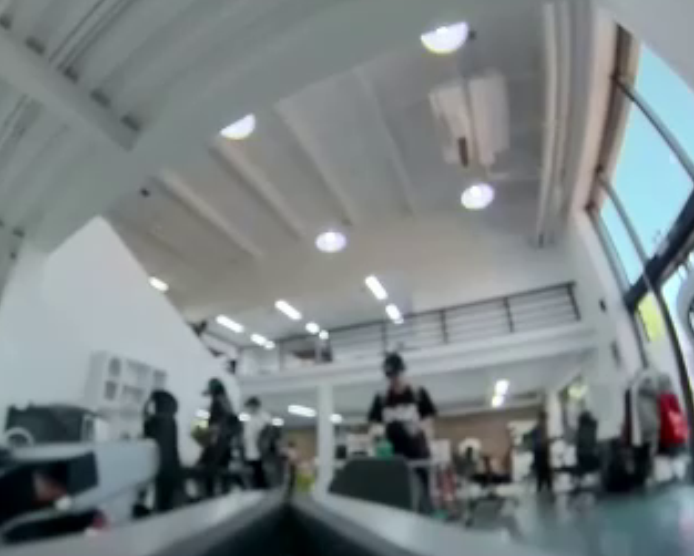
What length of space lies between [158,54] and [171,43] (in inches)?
3.85

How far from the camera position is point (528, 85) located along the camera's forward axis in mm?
4746

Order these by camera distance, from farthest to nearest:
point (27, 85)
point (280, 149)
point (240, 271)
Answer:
1. point (240, 271)
2. point (280, 149)
3. point (27, 85)

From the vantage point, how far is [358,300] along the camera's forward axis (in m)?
7.57

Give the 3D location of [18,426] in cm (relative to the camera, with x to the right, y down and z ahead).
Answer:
(-223.4, 96.5, 144.8)

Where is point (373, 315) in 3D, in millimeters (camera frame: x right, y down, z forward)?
(610, 839, 7473)

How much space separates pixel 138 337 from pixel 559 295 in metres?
7.16

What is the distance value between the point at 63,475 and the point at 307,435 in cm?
784.9

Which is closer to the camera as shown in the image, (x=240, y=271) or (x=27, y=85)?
(x=27, y=85)

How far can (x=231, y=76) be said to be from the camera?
145.1cm

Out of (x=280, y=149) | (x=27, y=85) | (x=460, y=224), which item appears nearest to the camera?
(x=27, y=85)

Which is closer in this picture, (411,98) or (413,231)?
(411,98)

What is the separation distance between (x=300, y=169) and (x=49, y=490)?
22.625 ft

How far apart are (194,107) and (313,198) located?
5.76 meters

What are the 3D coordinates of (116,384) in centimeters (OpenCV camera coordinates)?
(-265.2, 118.6, 310.8)

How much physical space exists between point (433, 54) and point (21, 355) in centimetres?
613.4

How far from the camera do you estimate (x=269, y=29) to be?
1372 millimetres

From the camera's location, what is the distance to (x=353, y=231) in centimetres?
784.8

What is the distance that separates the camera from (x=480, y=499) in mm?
4253

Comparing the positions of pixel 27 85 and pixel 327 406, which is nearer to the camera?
pixel 27 85

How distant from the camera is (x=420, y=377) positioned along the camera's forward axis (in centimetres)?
640.2

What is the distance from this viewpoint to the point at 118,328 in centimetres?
347.4

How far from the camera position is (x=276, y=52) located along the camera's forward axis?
1369 millimetres
